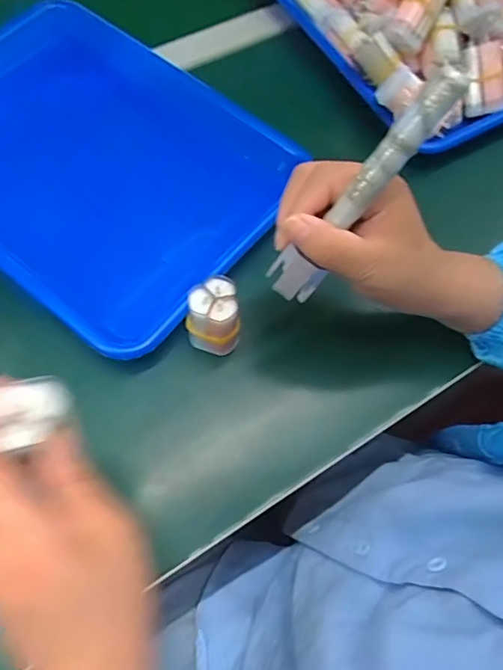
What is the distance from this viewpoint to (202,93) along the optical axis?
48.4 cm

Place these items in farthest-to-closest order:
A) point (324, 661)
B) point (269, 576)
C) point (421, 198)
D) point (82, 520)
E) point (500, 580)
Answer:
point (421, 198), point (269, 576), point (324, 661), point (500, 580), point (82, 520)

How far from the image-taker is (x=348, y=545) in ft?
1.257

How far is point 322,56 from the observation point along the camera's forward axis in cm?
53.7

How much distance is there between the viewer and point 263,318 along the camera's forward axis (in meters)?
0.424

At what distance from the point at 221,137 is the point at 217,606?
42.8cm

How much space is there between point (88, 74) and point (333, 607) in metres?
0.525

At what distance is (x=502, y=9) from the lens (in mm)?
497

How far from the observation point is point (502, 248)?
38.8cm

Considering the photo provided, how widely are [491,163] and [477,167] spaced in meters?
0.020

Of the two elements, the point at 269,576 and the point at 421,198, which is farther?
the point at 421,198

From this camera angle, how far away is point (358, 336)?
41.6 cm

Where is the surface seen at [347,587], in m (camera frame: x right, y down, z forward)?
(0.066, 0.172, 0.352)

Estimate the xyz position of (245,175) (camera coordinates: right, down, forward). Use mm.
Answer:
(-6, -159, 513)

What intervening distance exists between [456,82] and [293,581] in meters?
0.365

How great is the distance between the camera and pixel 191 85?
487mm

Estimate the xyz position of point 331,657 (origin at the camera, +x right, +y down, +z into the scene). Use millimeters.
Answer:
(46, 185, 296)

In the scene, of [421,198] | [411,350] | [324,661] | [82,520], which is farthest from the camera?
[421,198]

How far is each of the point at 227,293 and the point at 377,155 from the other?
0.133m

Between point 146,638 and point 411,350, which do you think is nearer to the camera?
point 146,638

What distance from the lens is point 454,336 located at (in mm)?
398

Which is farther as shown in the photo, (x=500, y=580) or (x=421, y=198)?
(x=421, y=198)

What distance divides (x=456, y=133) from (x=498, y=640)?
40.6cm
